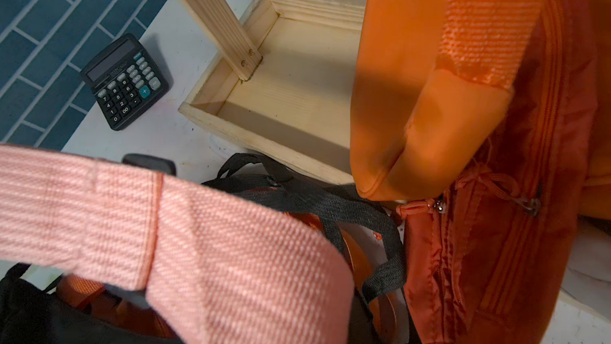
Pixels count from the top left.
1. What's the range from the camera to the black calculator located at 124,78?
The black calculator located at 124,78 sits about 49.1 centimeters away.
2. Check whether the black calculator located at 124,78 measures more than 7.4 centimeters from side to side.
yes
